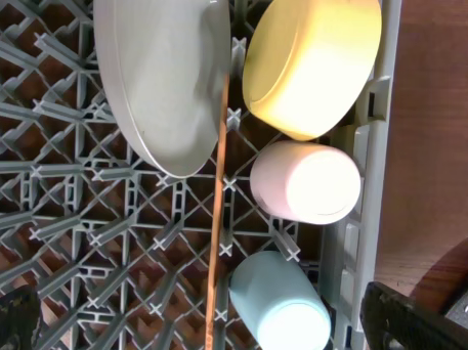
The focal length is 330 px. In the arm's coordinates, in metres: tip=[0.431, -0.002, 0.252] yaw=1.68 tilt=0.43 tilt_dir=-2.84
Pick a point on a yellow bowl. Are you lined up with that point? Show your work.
Yellow bowl: at (312, 49)
Going straight down, the gripper lands at: (222, 215)
Offset right in the picture ≈ 0.058 m
Offset up in the picture ≈ 0.113 m
Picture right, in the arm's axes = (cos(yaw), sin(yaw)) = (cos(1.68), sin(1.68)) = (-0.109, 0.994)
Picture up, in the arm's axes = (-sin(yaw), cos(yaw)) = (-0.994, -0.109)
Move = offset right × picture right + offset up × picture up = 0.058 × (-0.109, 0.994) + 0.113 × (-0.994, -0.109) = (-0.119, 0.045) m
Goal = tip + move = (0.431, -0.002) + (-0.119, 0.045) = (0.312, 0.043) m
Distance to move = √((-0.119)² + 0.045²) = 0.127 m
Lined up (within 0.02 m)? 0.127 ≥ 0.02, so no
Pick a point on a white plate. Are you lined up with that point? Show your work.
White plate: at (163, 37)
Going straight down, the gripper lands at: (222, 215)
Offset right in the picture ≈ -0.039 m
Offset up in the picture ≈ 0.130 m
Picture right, in the arm's axes = (cos(yaw), sin(yaw)) = (cos(1.68), sin(1.68)) = (-0.109, 0.994)
Picture up, in the arm's axes = (-sin(yaw), cos(yaw)) = (-0.994, -0.109)
Move = offset right × picture right + offset up × picture up = -0.039 × (-0.109, 0.994) + 0.130 × (-0.994, -0.109) = (-0.125, -0.053) m
Goal = tip + move = (0.431, -0.002) + (-0.125, -0.053) = (0.306, -0.055) m
Distance to move = √((-0.125)² + (-0.053)²) = 0.136 m
Lined up (within 0.02 m)? 0.136 ≥ 0.02, so no
